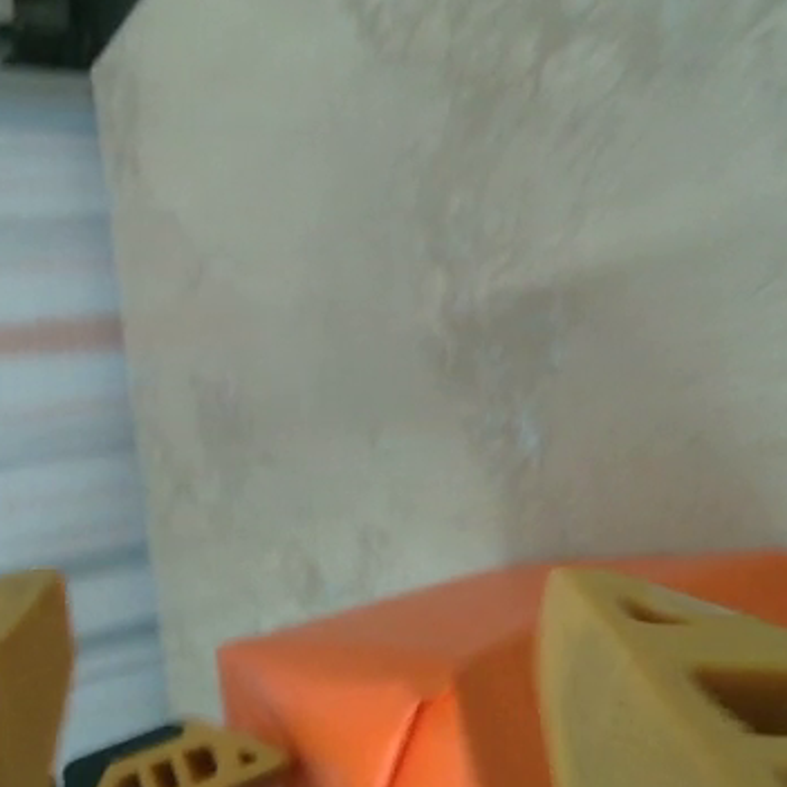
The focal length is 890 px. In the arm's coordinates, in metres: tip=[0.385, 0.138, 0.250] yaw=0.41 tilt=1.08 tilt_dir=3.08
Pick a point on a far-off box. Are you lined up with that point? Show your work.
Far-off box: pixel (487, 711)
Spot straight below the gripper: right of the image
Error right in the image: about -0.081 m
Error up in the image: about -0.077 m
Image right, in the arm's axes = (cos(yaw), sin(yaw)) = (cos(0.41), sin(0.41)) = (0.917, 0.399)
Image up, in the arm's axes = (-sin(yaw), cos(yaw)) = (-0.399, 0.917)
Move = error right * image right + error up * image up = -0.081 * (0.917, 0.399) + (-0.077) * (-0.399, 0.917) = (-0.044, -0.103) m
New position = tip + move = (0.385, 0.138) + (-0.044, -0.103) = (0.341, 0.035) m
Distance to move = sqrt((-0.044)^2 + (-0.103)^2) = 0.112 m
Lined up (within 0.02 m)? 0.112 >= 0.02, so no
